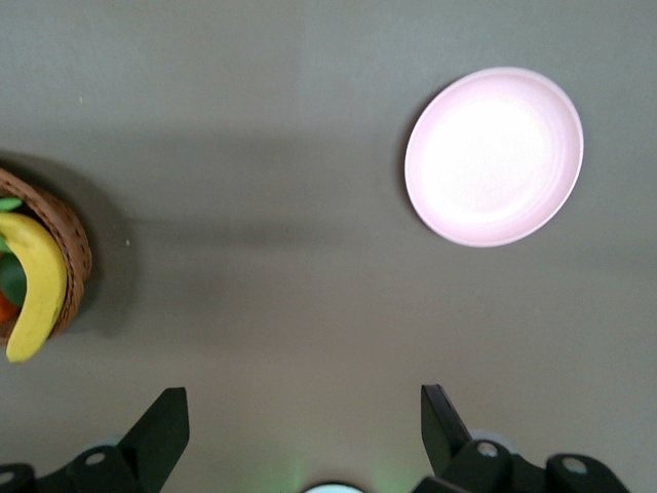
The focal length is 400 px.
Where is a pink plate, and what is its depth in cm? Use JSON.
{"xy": [495, 156], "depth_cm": 46.0}
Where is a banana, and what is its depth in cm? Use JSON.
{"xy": [36, 289], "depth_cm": 44.0}
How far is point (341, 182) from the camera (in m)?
0.485
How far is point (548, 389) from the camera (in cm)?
57.5
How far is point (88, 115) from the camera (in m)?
0.471
